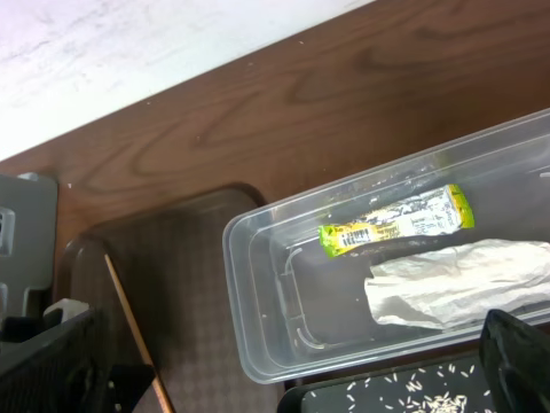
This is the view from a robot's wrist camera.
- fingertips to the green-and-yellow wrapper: 10.2 in
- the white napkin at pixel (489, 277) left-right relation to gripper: right
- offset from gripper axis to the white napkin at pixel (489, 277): right: 6.4 in, then down: 4.4 in
